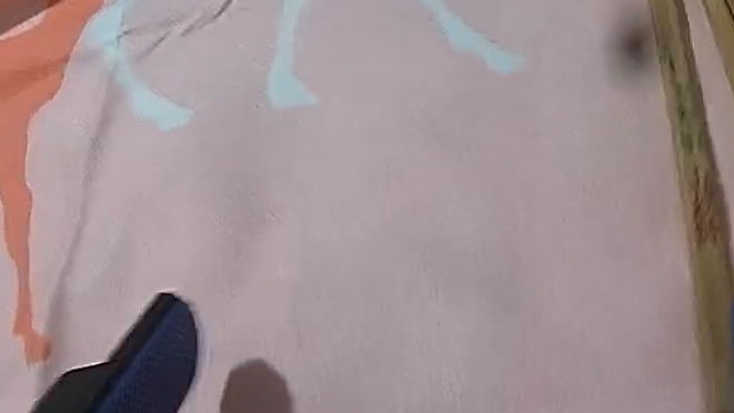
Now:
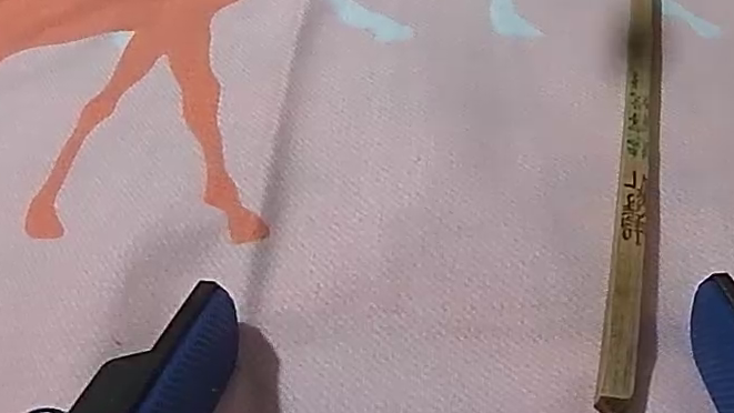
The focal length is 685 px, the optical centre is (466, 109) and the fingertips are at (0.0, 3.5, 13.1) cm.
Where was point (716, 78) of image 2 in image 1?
[505, 124]
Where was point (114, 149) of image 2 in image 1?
out of view
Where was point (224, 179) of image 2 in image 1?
[28, 303]
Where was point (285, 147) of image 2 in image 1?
[74, 265]
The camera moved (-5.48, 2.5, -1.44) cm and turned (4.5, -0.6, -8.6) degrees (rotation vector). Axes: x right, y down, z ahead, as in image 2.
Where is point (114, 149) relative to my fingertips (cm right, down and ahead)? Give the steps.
In image 1: out of view, so can't triangulate
Depth ≈ 15.4 cm
Right of the camera ≈ -8.7 cm
Down from the camera ≈ 1.0 cm
From the fingertips = (right, down, depth) - fingertips = (-8.7, 1.0, 15.4) - (0.0, 3.5, 13.1) = (-8.7, -2.5, 2.3) cm
Is that point where the fingertips would close? no
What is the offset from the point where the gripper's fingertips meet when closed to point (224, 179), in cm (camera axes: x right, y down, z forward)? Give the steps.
In image 1: (28, 303)
Lens distortion: too large to triangulate
Depth ≈ 14.6 cm
Right of the camera ≈ -5.4 cm
Down from the camera ≈ 1.6 cm
From the fingertips = (right, down, depth) - fingertips = (-5.4, 1.6, 14.6) - (0.0, 3.5, 13.1) = (-5.4, -1.9, 1.5) cm
Is that point where the fingertips would close? no
